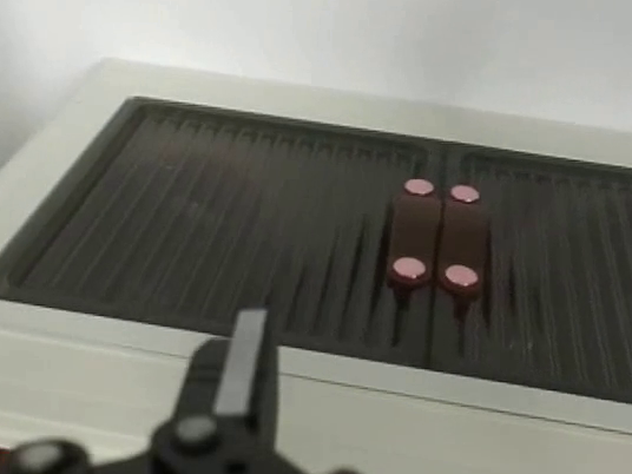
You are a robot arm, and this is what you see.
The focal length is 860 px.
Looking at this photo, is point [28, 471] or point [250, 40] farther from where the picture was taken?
point [250, 40]
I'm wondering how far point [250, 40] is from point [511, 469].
0.338m
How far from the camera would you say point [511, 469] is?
0.312m
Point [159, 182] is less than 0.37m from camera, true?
nope
